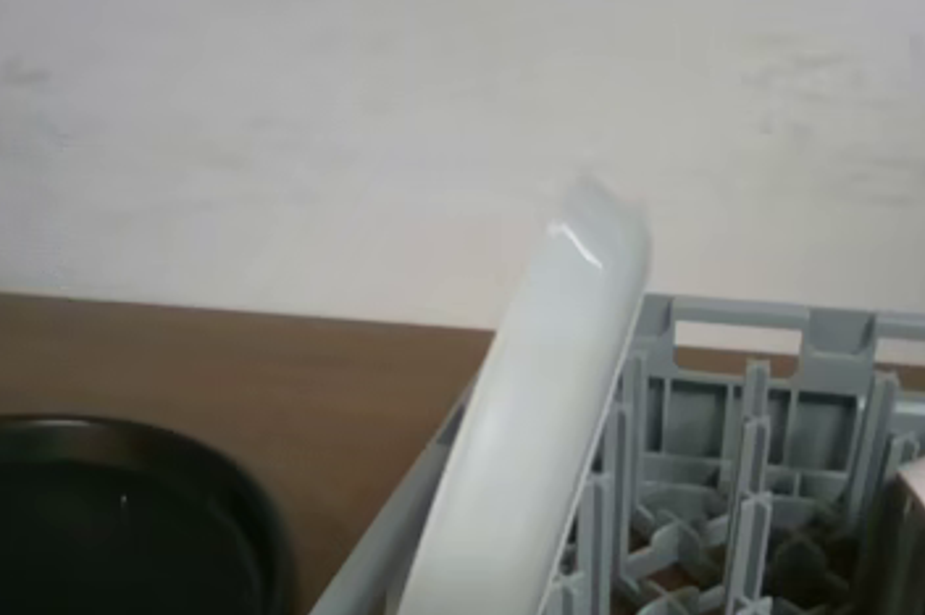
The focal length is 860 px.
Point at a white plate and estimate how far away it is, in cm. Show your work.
Pixel: (500, 516)
Opposite edges: (428, 514), (556, 555)
Size in pixels = √((556 − 428)² + (555 − 514)²) = 134 px
Real size ≈ 2.2 cm
Depth = focal length × real size ÷ size in pixels = 860 × 2.2 ÷ 134 = 14.1 cm
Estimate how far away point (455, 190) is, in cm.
61.1
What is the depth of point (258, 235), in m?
0.655
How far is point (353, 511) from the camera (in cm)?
44.5
